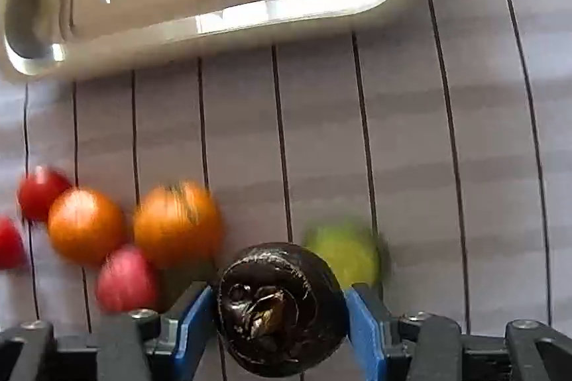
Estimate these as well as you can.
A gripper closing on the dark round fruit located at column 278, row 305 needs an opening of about 3 centimetres.
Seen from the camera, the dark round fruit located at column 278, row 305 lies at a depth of 12 centimetres.
